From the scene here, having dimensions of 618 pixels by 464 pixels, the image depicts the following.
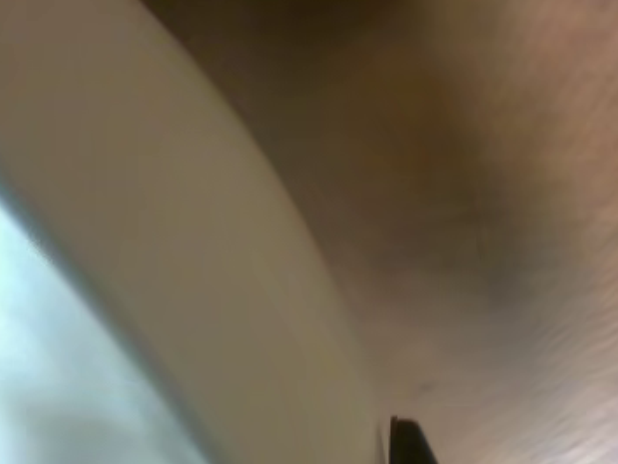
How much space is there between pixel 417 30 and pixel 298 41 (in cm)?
4.3

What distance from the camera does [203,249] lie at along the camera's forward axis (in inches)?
2.44

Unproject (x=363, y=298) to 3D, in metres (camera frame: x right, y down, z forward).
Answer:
(0.020, 0.024, 0.207)

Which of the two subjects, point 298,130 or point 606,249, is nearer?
point 606,249

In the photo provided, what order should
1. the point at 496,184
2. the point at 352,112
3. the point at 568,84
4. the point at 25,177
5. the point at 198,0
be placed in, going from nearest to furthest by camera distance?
the point at 25,177
the point at 568,84
the point at 496,184
the point at 352,112
the point at 198,0

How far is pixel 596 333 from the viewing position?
5.75 inches

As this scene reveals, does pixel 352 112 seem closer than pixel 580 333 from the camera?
No

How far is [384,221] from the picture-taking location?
0.182m

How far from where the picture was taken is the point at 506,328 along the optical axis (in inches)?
6.57

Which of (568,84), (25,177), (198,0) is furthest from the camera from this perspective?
(198,0)

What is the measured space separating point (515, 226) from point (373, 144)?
49mm

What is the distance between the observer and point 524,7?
123mm

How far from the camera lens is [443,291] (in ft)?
0.585

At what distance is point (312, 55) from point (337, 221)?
5.6 cm

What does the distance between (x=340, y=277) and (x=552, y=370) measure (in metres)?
0.081

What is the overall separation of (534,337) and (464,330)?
24 millimetres

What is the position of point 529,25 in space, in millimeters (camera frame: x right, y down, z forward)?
(49, -46, 124)

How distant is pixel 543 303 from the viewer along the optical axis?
15.4 centimetres

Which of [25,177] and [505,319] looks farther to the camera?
[505,319]

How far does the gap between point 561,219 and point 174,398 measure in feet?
0.380

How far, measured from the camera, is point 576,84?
0.122 metres

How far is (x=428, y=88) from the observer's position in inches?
5.88

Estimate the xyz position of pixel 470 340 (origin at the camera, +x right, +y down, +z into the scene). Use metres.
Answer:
(0.052, 0.035, 0.179)
